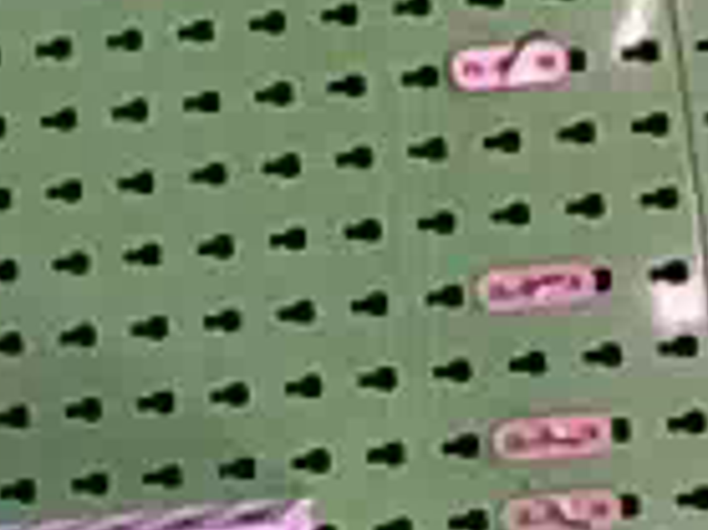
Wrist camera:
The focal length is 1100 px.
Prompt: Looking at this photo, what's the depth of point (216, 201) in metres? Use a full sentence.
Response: The camera sees point (216, 201) at a depth of 0.749 meters.

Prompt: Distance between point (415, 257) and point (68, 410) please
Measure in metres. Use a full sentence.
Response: From point (415, 257) to point (68, 410) it is 0.255 meters.

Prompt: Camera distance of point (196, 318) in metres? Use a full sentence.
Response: The camera sees point (196, 318) at a depth of 0.741 meters.

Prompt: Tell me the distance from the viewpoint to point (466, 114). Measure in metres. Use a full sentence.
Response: From the viewpoint of this photo, point (466, 114) is 0.743 meters away.

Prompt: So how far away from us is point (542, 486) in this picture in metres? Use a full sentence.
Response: Point (542, 486) is at a depth of 0.714 meters.

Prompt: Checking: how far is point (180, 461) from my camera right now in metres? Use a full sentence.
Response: The depth of point (180, 461) is 0.732 meters.

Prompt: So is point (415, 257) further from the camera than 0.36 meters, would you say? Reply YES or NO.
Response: YES

